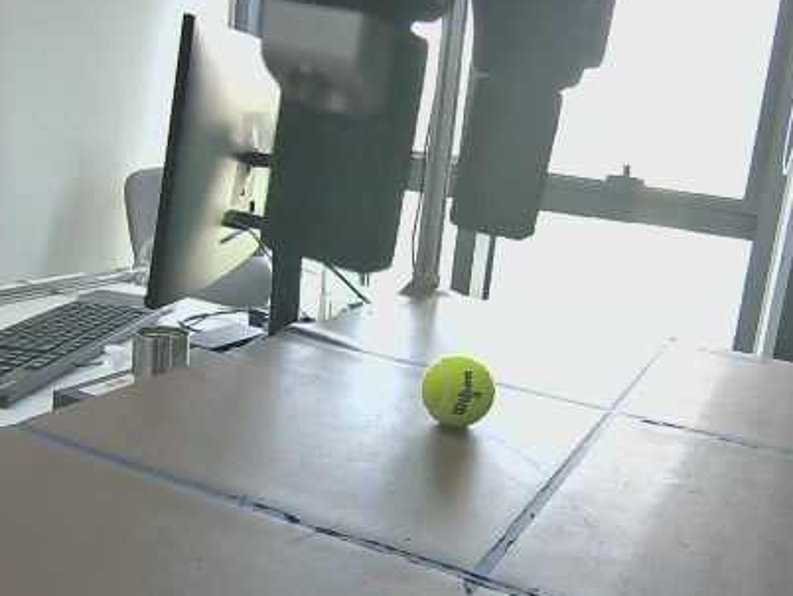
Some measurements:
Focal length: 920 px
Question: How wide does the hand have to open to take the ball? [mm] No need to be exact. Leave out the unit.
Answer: 64

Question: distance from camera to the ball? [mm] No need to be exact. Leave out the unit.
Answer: 819

